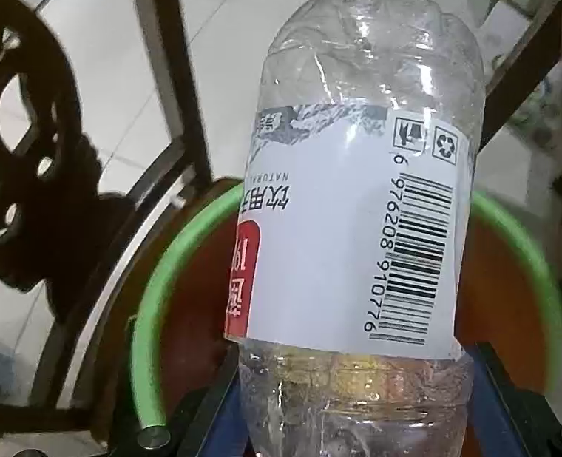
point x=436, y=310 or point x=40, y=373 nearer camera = point x=436, y=310
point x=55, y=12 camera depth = 1.178 metres
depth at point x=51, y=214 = 0.323 metres
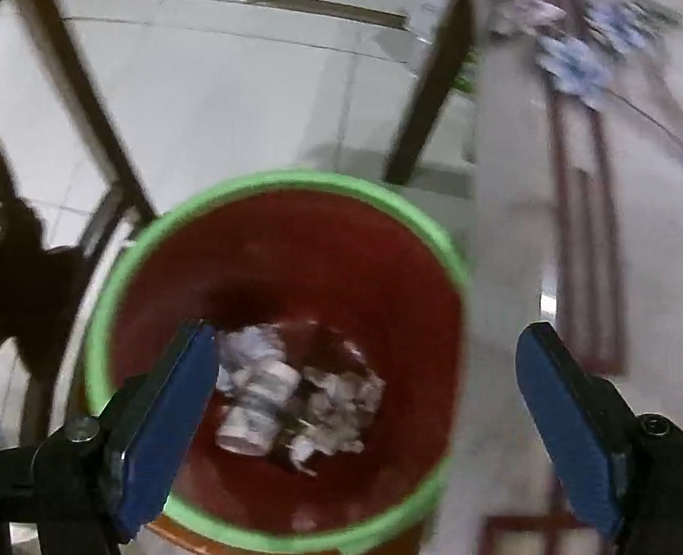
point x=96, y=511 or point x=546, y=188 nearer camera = point x=96, y=511
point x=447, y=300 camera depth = 0.327 metres
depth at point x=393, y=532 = 0.268 metres
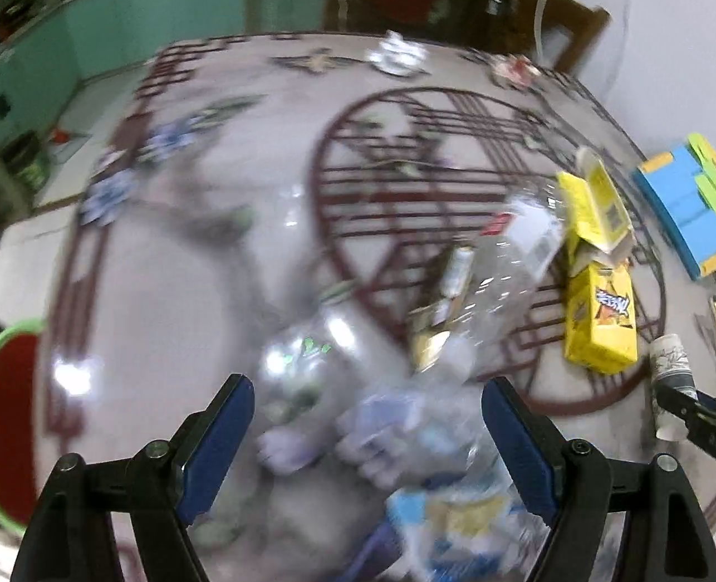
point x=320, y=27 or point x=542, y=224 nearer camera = point x=542, y=224
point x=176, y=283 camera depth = 0.221 metres
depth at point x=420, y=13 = 0.784 metres
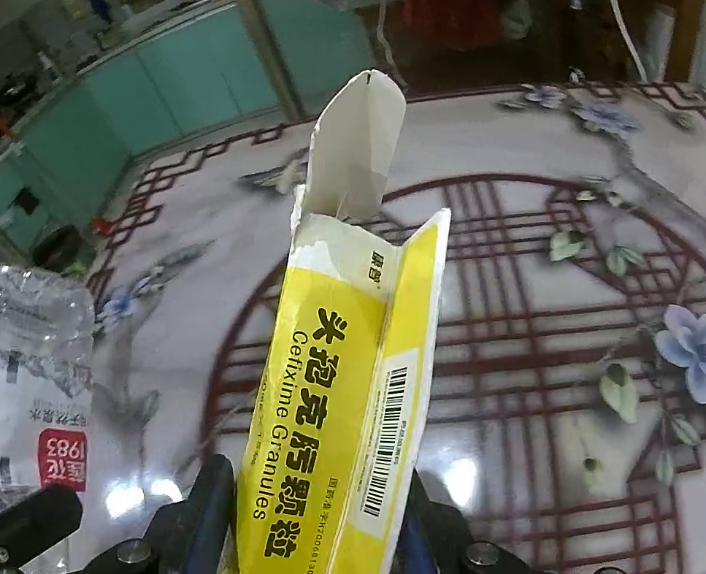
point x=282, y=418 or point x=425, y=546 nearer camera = point x=425, y=546
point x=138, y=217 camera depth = 0.550 metres
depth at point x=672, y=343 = 0.262 metres
